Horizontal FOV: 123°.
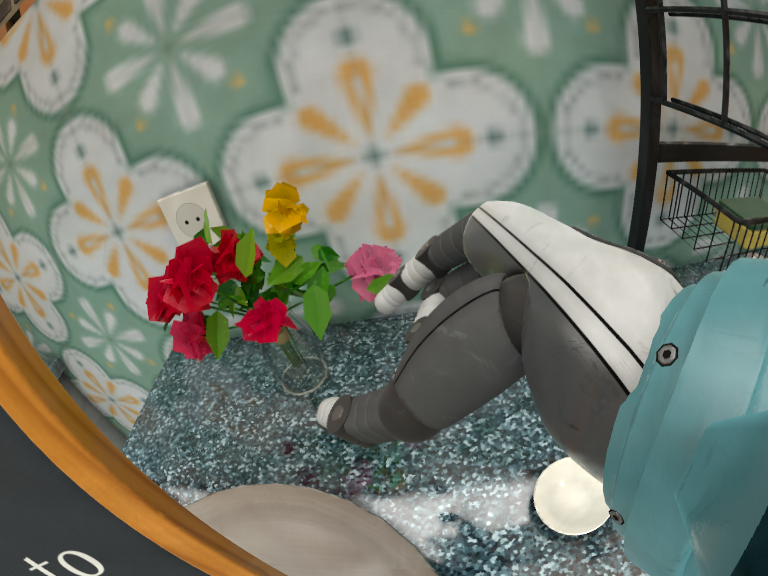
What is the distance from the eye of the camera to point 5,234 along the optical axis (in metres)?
0.41

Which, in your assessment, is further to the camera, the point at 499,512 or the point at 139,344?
the point at 139,344

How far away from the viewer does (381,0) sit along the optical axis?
10.74 inches

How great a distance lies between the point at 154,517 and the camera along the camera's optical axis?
88 mm

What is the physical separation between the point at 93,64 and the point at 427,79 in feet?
1.36

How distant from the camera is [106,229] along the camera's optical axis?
42.3cm

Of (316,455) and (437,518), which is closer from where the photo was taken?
(437,518)

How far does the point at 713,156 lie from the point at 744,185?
0.20 meters

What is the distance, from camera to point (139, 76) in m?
0.30

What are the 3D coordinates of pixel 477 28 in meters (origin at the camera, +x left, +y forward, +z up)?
(-0.094, 0.287, 0.262)

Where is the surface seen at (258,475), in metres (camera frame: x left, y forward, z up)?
(0.137, 0.338, -0.205)

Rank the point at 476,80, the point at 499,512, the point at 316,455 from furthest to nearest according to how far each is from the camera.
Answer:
the point at 316,455 → the point at 476,80 → the point at 499,512

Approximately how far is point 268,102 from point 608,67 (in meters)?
0.38

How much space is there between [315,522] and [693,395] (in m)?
0.34

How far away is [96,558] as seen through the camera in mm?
80

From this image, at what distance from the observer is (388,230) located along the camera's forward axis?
0.43m

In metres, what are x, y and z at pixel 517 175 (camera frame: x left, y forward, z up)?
(-0.155, 0.383, 0.131)

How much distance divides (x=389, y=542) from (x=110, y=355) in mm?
682

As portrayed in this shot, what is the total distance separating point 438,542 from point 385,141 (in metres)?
0.40

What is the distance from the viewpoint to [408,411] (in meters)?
0.10

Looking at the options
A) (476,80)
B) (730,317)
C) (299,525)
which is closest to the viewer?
(730,317)

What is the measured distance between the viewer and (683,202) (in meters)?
0.38

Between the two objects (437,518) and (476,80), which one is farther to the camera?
(476,80)
